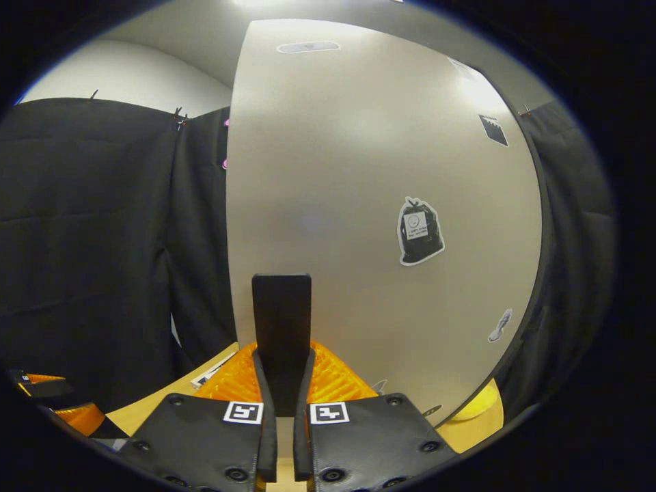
Which is nearer to the camera, would you say: the upright door handle @ (x=281, y=321) or point (x=402, y=274)? the upright door handle @ (x=281, y=321)
Which sits closer to the camera, point (x=200, y=121) or point (x=425, y=114), in this frame? point (x=425, y=114)
distance camera point (x=460, y=175)
Measure in mm. Roughly is fine. 154mm
I want the one farther from the camera, point (x=332, y=145) or point (x=257, y=361). point (x=332, y=145)
Tell me if point (x=348, y=352) is beyond 300mm from the camera. (Y/N) N
How far do you reckon the upright door handle @ (x=281, y=321) is from point (x=425, y=114), in mm? Roughly is fine. 217mm
